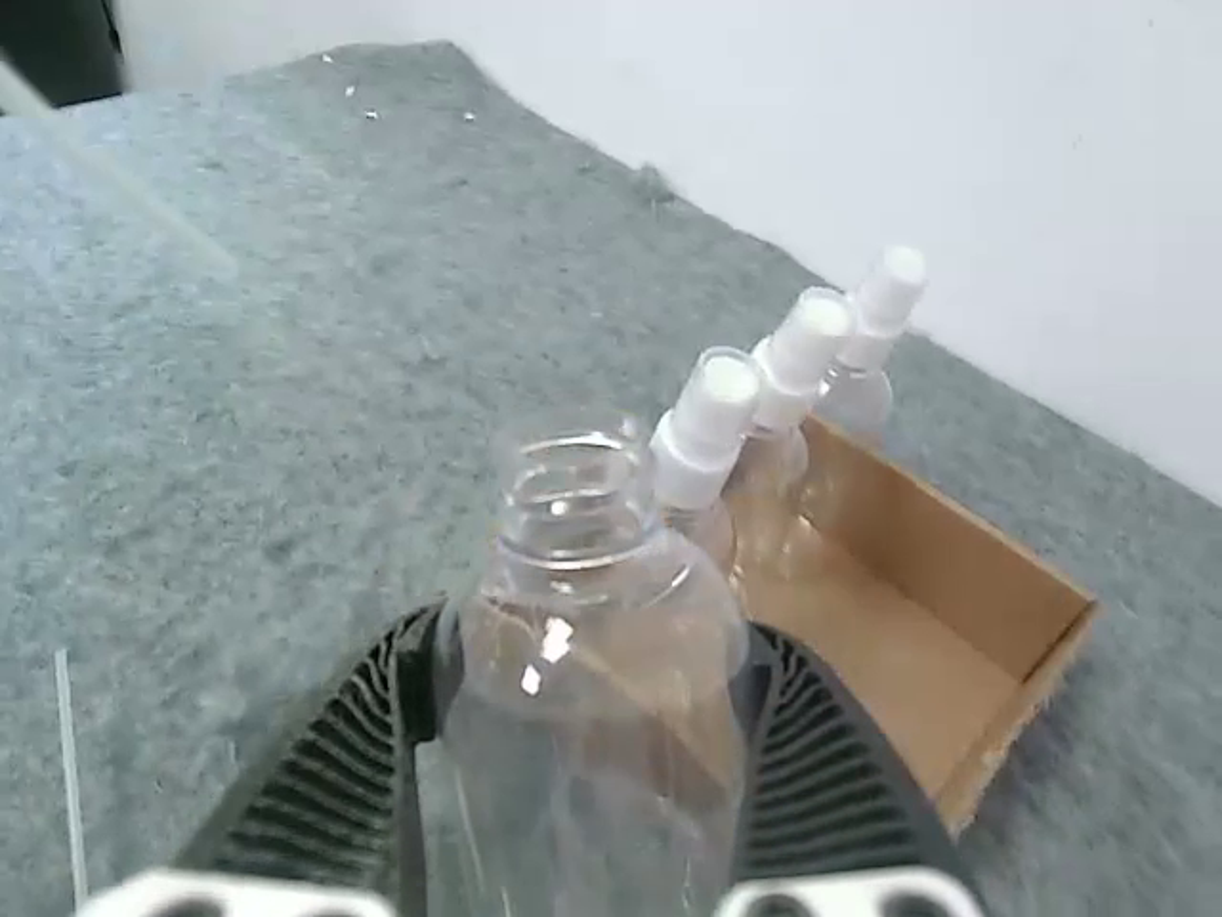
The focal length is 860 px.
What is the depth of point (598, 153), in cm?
61.2
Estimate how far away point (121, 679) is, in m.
0.289
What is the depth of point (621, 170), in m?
0.600
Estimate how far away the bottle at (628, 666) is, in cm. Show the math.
Actual size ≈ 4.3 cm
Opposite edges: (434, 666), (741, 666)
Size in pixels = 741 − 434 = 307 px
Distance from the camera = focal length × actual size / size in pixels = 860 × 4.3 / 307 = 12.0 cm
